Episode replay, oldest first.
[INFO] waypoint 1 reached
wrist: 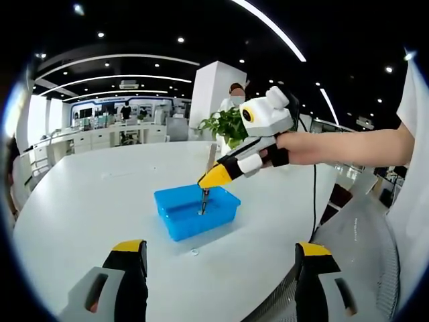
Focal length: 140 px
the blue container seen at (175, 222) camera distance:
22 cm
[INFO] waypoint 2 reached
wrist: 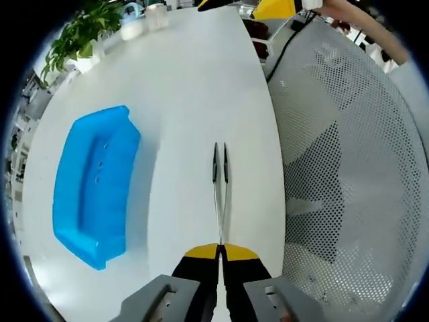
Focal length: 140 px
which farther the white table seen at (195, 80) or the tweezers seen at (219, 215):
the white table
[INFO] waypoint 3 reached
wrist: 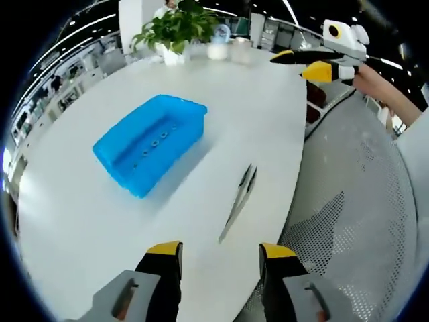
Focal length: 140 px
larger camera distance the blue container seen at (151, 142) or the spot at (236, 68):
the spot at (236, 68)
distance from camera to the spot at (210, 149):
23 cm
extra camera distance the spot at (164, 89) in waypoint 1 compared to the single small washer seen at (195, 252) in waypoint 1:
388 cm
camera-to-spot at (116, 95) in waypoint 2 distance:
19 cm
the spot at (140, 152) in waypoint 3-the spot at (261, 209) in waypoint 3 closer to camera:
the spot at (261, 209) in waypoint 3
